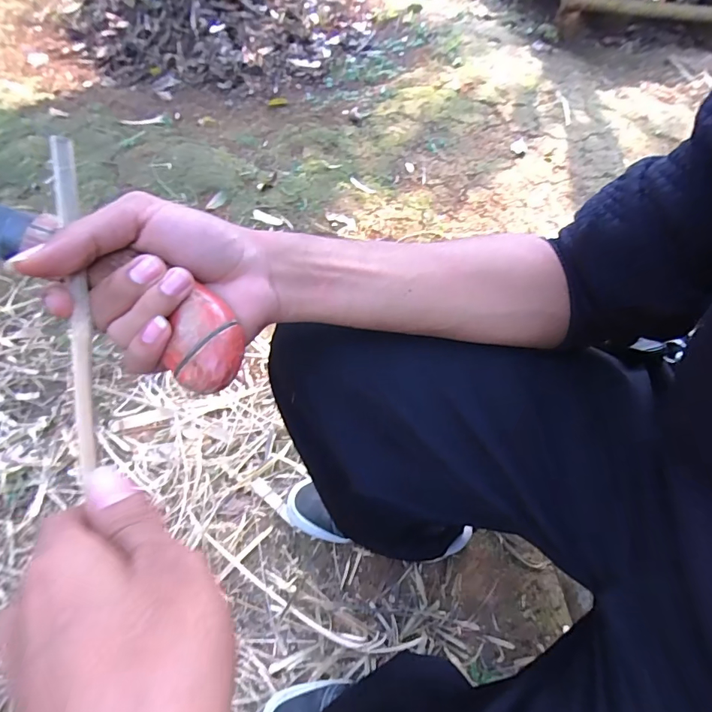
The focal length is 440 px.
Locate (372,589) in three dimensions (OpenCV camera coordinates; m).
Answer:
(0.025, 0.341, 0.641)

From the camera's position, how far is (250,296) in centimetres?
24.7

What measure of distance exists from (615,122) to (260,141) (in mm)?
1316

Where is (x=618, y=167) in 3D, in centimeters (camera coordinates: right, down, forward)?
(86.1, -61.7, 144.1)

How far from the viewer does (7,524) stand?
25.70 inches

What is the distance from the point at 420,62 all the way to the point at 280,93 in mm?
641

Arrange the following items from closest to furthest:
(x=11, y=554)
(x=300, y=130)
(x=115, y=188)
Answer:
1. (x=11, y=554)
2. (x=115, y=188)
3. (x=300, y=130)

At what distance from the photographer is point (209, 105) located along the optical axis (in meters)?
1.605

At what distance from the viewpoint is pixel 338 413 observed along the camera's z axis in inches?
12.81

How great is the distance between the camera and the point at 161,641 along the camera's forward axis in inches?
5.15

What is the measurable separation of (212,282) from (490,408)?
8.37 inches

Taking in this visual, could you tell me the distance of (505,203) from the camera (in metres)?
1.269

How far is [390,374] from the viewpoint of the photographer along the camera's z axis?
0.320 metres

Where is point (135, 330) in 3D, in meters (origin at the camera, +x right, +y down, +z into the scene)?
(-0.110, -0.013, 0.220)

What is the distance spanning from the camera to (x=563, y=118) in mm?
1636

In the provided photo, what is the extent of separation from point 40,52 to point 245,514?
2.192m

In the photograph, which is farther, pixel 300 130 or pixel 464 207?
pixel 300 130

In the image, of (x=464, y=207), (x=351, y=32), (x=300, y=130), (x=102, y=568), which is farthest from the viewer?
(x=351, y=32)

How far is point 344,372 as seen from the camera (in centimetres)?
31.7

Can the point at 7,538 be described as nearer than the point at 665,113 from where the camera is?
Yes

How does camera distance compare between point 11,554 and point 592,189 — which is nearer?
point 11,554

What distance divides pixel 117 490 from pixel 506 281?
264 millimetres

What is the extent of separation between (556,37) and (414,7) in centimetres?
71.1
